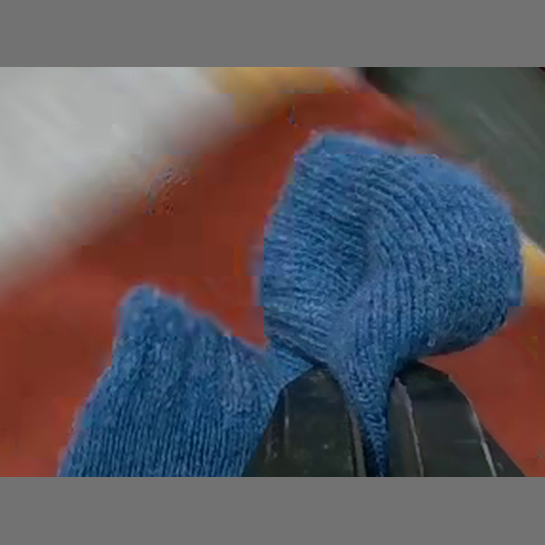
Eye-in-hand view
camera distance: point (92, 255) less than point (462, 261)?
No.
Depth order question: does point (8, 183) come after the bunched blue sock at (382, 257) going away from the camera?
Yes.
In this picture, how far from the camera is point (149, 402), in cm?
10.1 cm.
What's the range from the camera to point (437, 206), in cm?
10.2 cm.
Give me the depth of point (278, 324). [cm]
10.9 cm.
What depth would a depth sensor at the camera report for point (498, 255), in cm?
9.9 cm.
